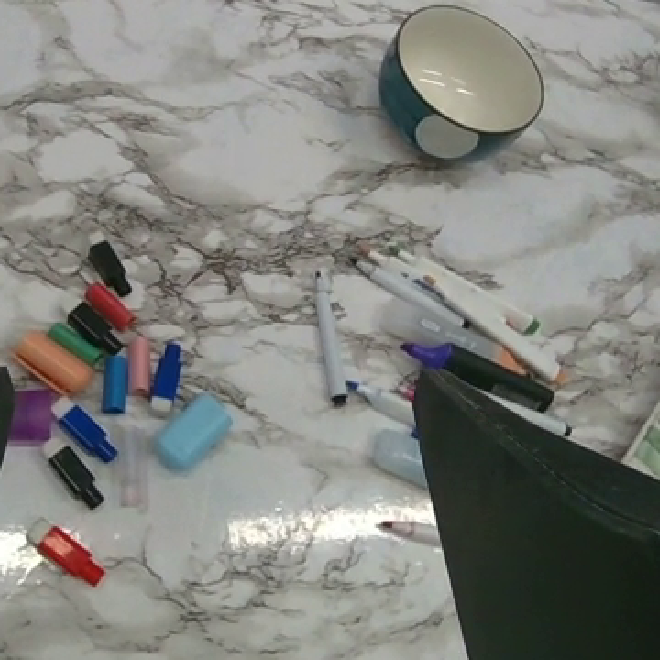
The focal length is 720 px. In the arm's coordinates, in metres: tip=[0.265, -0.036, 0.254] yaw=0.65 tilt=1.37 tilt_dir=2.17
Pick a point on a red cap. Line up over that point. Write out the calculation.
Red cap: at (98, 296)
Spot straight below the gripper: (110, 556)
Gap right in the picture ≈ -0.020 m
Gap up in the picture ≈ 0.136 m
Picture right, in the arm's axes = (cos(yaw), sin(yaw)) = (cos(0.65), sin(0.65)) = (0.796, 0.605)
Picture up, in the arm's axes = (-sin(yaw), cos(yaw)) = (-0.605, 0.796)
Move = gap right × picture right + gap up × picture up = -0.020 × (0.796, 0.605) + 0.136 × (-0.605, 0.796) = (-0.098, 0.096) m
Goal = tip + move = (0.265, -0.036) + (-0.098, 0.096) = (0.167, 0.060) m
Length of the move = √((-0.098)² + 0.096²) = 0.137 m
Lined up to begin with (within 0.02 m)? 0.137 ≥ 0.02, so no
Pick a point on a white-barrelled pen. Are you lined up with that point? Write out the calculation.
White-barrelled pen: at (330, 341)
Spot straight below the gripper: (110, 556)
Gap right in the picture ≈ 0.119 m
Gap up in the picture ≈ 0.125 m
Picture right, in the arm's axes = (cos(yaw), sin(yaw)) = (cos(0.65), sin(0.65)) = (0.796, 0.605)
Picture up, in the arm's axes = (-sin(yaw), cos(yaw)) = (-0.605, 0.796)
Move = gap right × picture right + gap up × picture up = 0.119 × (0.796, 0.605) + 0.125 × (-0.605, 0.796) = (0.019, 0.171) m
Goal = tip + move = (0.265, -0.036) + (0.019, 0.171) = (0.284, 0.135) m
Length of the move = √(0.019² + 0.171²) = 0.172 m
Lined up (within 0.02 m)? 0.172 ≥ 0.02, so no
